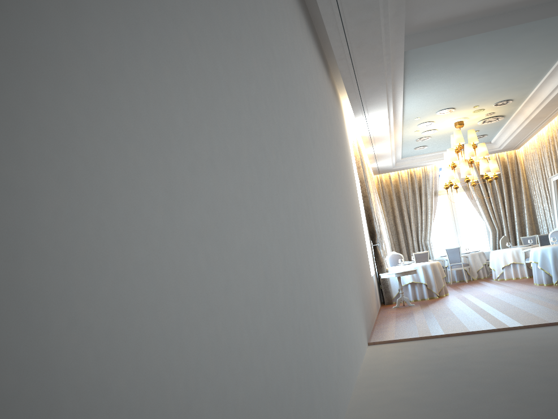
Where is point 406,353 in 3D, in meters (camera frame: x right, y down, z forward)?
(1.54, 1.74, 6.05)

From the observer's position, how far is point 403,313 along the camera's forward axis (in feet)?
31.9

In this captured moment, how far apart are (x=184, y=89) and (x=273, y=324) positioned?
3.90 feet

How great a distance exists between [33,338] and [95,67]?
2.17 feet

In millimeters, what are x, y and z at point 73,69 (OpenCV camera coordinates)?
(-457, -312, 1113)

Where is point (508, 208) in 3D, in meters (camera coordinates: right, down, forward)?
(7.80, -0.02, 17.05)

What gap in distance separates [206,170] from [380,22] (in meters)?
5.25

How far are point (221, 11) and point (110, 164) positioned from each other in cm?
148

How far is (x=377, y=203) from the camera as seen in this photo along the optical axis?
54.3 ft

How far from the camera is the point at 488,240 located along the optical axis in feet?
57.1

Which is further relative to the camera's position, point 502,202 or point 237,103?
point 502,202

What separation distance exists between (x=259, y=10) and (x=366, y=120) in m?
7.89

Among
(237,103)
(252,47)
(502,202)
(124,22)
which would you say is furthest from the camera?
(502,202)

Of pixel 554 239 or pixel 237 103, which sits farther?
pixel 554 239

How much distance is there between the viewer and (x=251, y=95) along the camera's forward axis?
2.73 meters

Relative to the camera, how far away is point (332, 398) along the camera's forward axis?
3553 millimetres

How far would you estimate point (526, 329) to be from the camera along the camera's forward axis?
255 inches

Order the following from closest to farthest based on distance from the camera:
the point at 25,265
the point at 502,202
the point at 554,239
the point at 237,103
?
the point at 25,265 < the point at 237,103 < the point at 554,239 < the point at 502,202

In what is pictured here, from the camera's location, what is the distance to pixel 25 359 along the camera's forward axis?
0.83 meters

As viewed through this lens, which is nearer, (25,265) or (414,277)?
(25,265)

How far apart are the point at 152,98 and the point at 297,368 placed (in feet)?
5.72

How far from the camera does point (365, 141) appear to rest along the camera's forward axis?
1271cm

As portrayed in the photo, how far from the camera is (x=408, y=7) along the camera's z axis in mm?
7080
